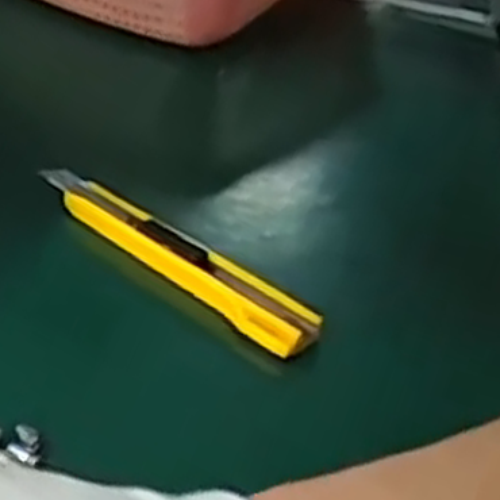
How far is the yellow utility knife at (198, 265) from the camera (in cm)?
40.3
